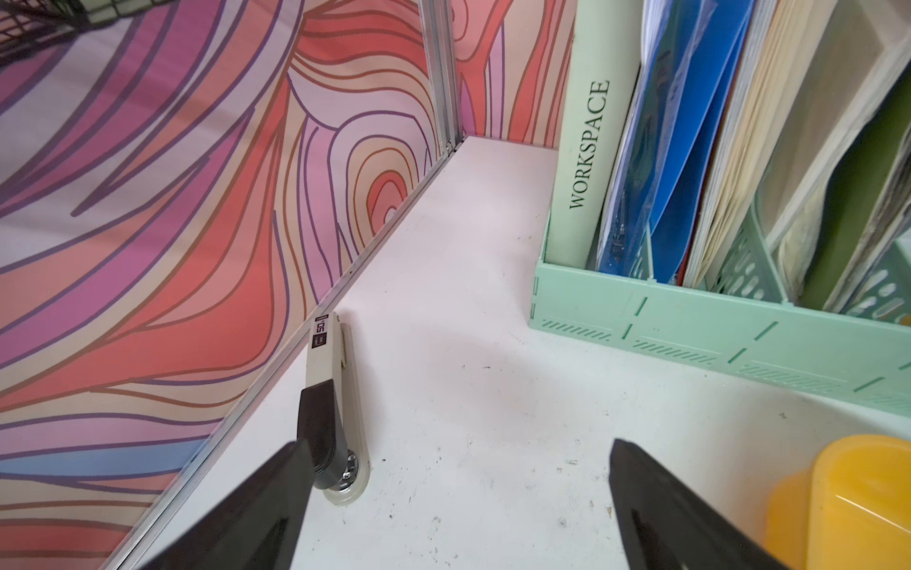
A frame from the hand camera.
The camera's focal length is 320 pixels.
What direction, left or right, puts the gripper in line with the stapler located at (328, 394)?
left
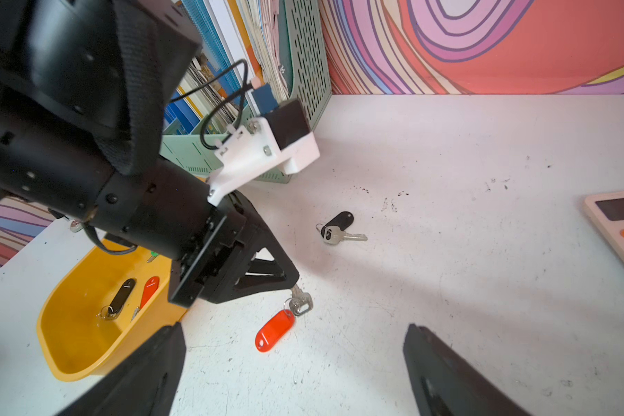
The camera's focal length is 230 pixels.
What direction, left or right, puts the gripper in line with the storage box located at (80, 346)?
left
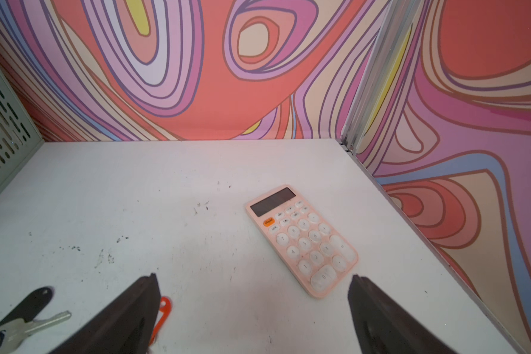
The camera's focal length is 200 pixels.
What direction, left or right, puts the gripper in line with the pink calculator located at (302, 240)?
right
